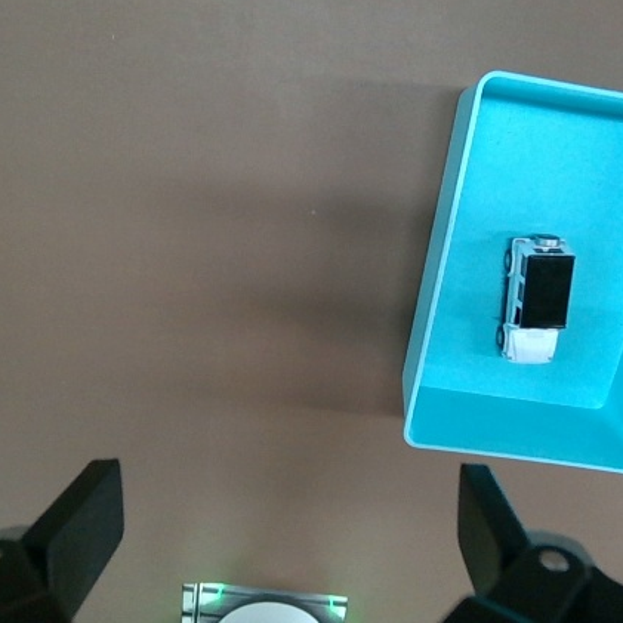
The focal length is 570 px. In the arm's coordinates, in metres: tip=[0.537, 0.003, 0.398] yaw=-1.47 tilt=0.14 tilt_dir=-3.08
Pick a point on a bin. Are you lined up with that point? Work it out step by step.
Bin: at (441, 268)
Going straight down, the gripper lands at: (320, 225)
Offset right in the picture ≈ 0.099 m
Offset up in the picture ≈ -0.017 m
Picture right, in the arm's axes = (cos(yaw), sin(yaw)) = (cos(-1.47), sin(-1.47)) = (0.101, -0.995)
Picture up, in the arm's axes = (-sin(yaw), cos(yaw)) = (0.995, 0.101)
Move = offset right × picture right + offset up × picture up = 0.099 × (0.101, -0.995) + (-0.017) × (0.995, 0.101) = (-0.007, -0.100) m
Target = tip + move = (0.537, 0.003) + (-0.007, -0.100) = (0.530, -0.097) m
Distance to move = √((-0.007)² + (-0.100)²) = 0.100 m
Lined up (within 0.02 m)? 0.100 ≥ 0.02, so no
